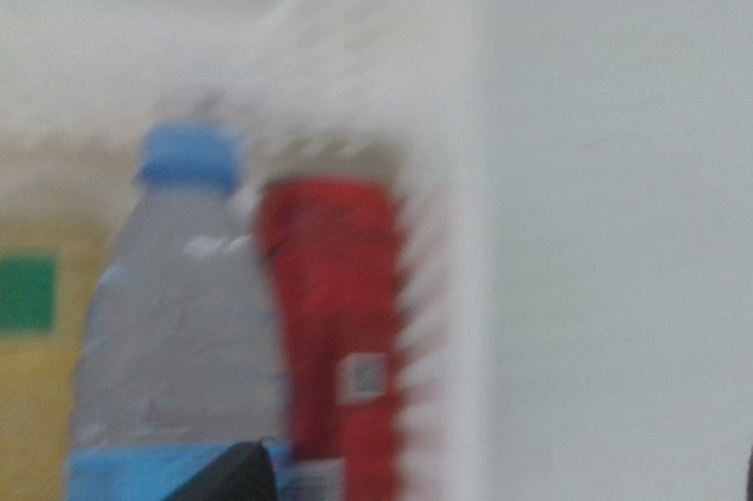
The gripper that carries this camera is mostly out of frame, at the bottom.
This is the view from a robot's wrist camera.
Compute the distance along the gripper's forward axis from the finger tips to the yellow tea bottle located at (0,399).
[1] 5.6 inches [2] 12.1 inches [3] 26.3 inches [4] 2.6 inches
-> 1
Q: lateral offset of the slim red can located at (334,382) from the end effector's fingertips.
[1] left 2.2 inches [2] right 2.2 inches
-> 1
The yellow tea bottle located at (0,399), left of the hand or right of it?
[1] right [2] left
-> 2
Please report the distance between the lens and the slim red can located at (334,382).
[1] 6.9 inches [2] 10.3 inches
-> 2
